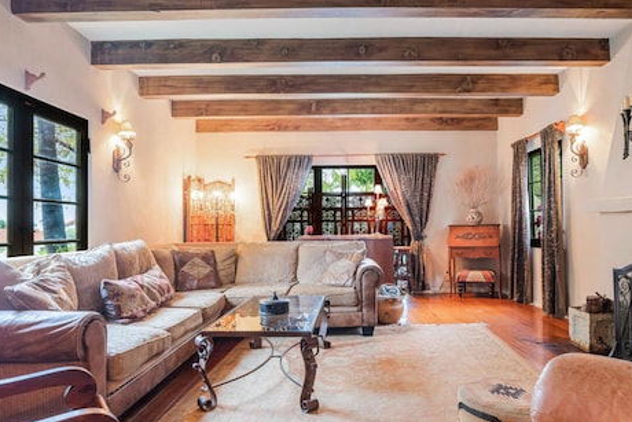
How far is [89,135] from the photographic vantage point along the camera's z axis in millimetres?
3876

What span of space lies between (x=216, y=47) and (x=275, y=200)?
9.91 ft

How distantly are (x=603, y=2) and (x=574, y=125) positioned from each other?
169cm

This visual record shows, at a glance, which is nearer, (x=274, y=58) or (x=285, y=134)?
(x=274, y=58)

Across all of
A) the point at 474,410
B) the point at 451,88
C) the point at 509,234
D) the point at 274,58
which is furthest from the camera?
the point at 509,234

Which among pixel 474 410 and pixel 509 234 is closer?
pixel 474 410

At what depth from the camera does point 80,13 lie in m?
2.96

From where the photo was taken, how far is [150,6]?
2.89 m

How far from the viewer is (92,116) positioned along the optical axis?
3.94 m

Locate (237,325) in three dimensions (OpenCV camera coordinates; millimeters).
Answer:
(-485, 715, 2550)

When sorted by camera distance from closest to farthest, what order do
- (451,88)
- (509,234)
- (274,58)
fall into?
(274,58) → (451,88) → (509,234)

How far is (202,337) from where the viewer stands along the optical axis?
2.42 metres

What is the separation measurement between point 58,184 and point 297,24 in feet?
7.80

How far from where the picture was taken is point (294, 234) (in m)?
6.79

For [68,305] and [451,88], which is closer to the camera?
[68,305]

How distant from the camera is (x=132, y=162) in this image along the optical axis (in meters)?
4.58

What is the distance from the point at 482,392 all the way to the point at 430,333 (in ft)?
7.15

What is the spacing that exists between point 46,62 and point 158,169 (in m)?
2.03

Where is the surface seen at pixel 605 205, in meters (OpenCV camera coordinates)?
(2.40, -0.04, 3.21)

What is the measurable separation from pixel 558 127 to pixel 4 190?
203 inches

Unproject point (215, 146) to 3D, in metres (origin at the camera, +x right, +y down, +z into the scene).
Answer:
(-1.60, -1.03, 6.72)

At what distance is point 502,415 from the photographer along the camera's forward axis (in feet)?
5.10

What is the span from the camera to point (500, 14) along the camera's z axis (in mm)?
2764
